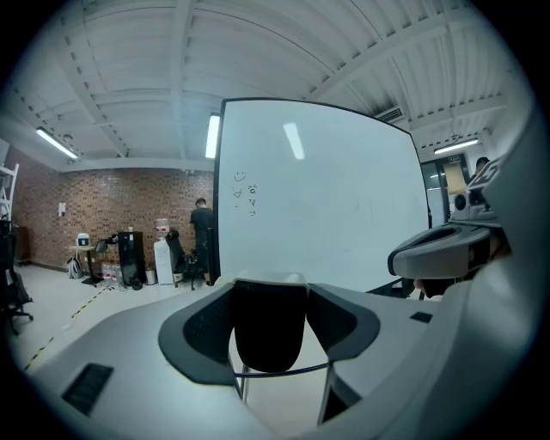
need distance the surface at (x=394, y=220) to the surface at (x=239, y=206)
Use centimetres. approx. 69.7 centimetres
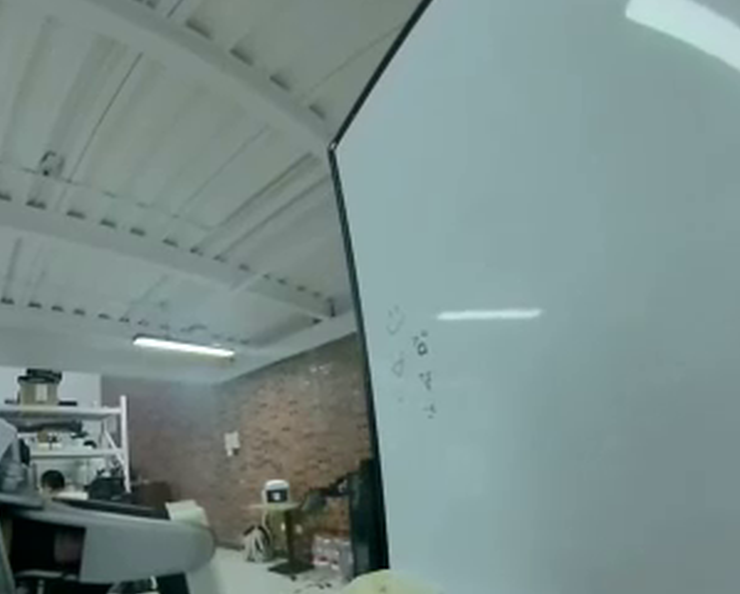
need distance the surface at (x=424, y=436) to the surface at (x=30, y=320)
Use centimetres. approx. 409.4 centimetres
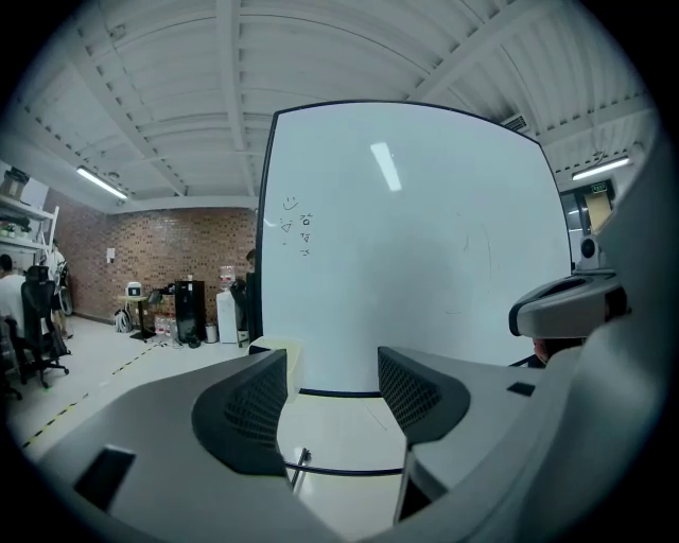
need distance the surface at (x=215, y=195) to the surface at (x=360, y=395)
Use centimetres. approx. 374.6 centimetres
